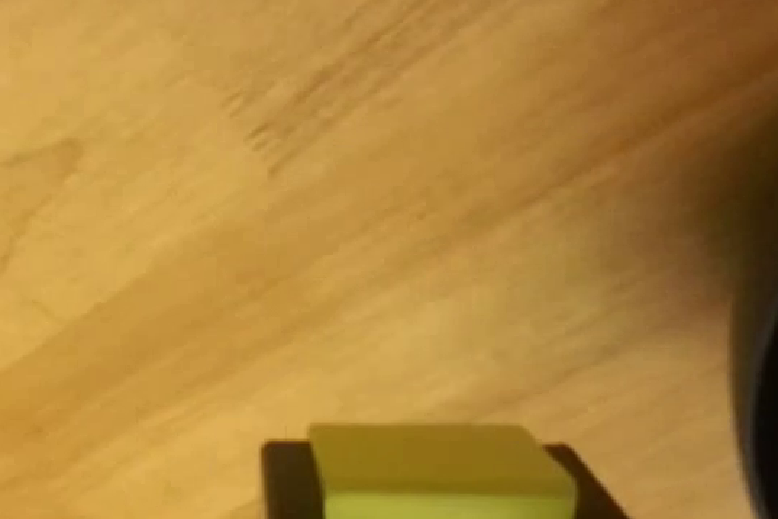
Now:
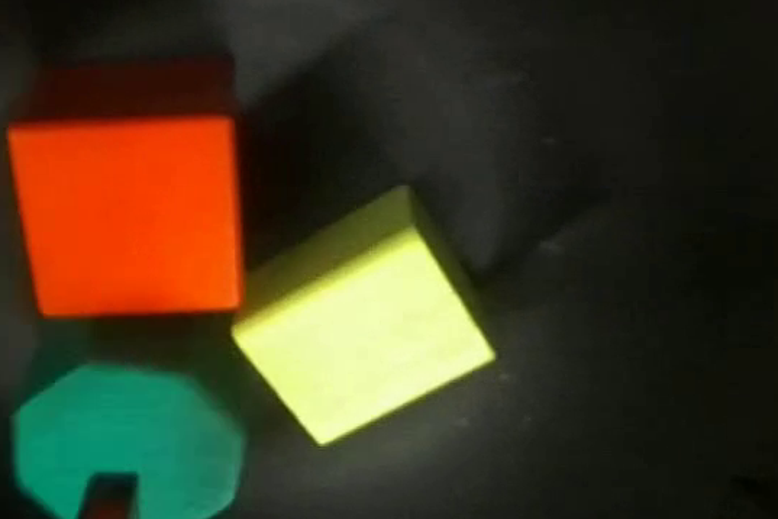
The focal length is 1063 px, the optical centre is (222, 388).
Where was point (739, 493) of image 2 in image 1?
on the gripper
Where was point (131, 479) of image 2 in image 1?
on the gripper
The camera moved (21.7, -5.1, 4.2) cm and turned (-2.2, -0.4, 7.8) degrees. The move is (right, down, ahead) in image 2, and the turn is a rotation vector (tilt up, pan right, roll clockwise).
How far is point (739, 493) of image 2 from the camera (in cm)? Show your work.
In image 1: it moves with the camera, so can't triangulate
Depth by eye ≈ 15.2 cm
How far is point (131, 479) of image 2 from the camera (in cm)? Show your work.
In image 1: it moves with the camera, so can't triangulate
Depth by eye ≈ 15.0 cm
